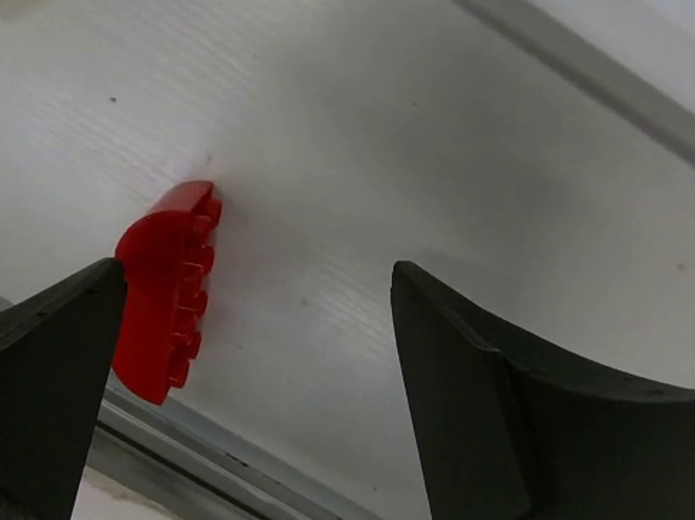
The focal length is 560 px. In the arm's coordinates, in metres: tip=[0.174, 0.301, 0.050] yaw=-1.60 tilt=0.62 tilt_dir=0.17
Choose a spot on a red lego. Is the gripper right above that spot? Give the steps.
Red lego: at (165, 252)
Where the gripper would land: (274, 233)
Gap right in the image ≈ -0.025 m
Gap up in the image ≈ 0.004 m
Image right, in the arm's axes = (cos(yaw), sin(yaw)) = (cos(-1.60), sin(-1.60)) = (-0.029, -1.000)
Image up, in the arm's axes = (-sin(yaw), cos(yaw)) = (1.000, -0.029)
Move = gap right · image right + gap up · image up = -0.025 · (-0.029, -1.000) + 0.004 · (1.000, -0.029) = (0.005, 0.025) m
New position = tip + move = (0.174, 0.301) + (0.005, 0.025) = (0.179, 0.326) m
Length of the move = √(0.005² + 0.025²) = 0.025 m
Lined up (within 0.02 m)? 0.025 ≥ 0.02, so no
